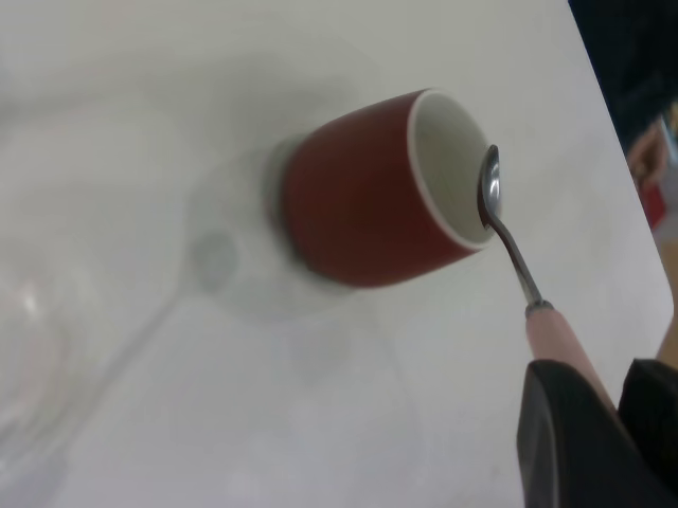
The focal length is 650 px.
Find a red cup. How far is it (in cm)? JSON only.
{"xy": [379, 185], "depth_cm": 28.7}
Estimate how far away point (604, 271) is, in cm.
64.3
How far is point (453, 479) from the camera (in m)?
0.396
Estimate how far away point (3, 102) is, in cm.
24.5
